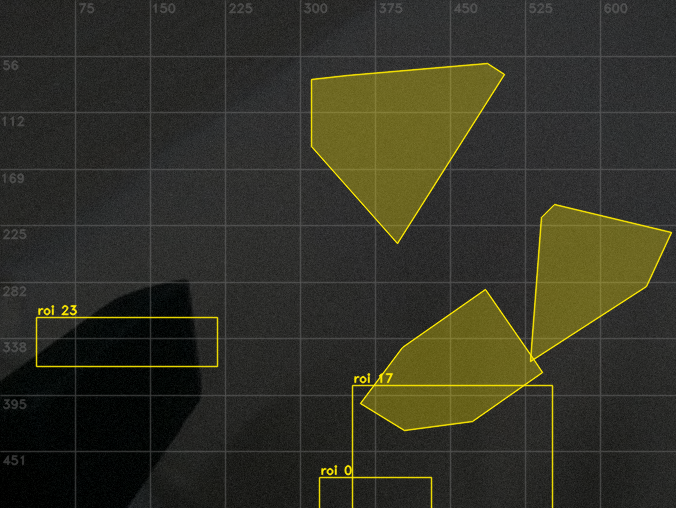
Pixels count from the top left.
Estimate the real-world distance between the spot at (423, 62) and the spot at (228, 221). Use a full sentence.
As the crow flies, the spot at (423, 62) to the spot at (228, 221) is 9.4 cm.

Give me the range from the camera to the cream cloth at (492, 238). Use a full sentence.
In camera coordinates, the cream cloth at (492, 238) has a depth of 15.1 cm.

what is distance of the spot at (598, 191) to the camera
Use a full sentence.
The distance from the camera to the spot at (598, 191) is 15.5 cm.

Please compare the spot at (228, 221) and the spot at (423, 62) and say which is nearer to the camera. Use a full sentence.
Between the spot at (228, 221) and the spot at (423, 62), the one more in the foreground is the spot at (228, 221).

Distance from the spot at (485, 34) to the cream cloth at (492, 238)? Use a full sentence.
The spot at (485, 34) lies at a distance from the cream cloth at (492, 238) of about 9.5 cm.

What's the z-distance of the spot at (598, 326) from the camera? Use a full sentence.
The camera's distance to the spot at (598, 326) comes out to 13.4 cm.

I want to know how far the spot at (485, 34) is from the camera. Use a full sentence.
The estimated depth of the spot at (485, 34) from the camera is 19.7 cm.

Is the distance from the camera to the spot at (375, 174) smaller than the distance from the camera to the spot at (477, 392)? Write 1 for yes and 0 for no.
0

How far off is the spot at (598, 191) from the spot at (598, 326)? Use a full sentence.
The real-world distance between the spot at (598, 326) and the spot at (598, 191) is approximately 4.7 cm.

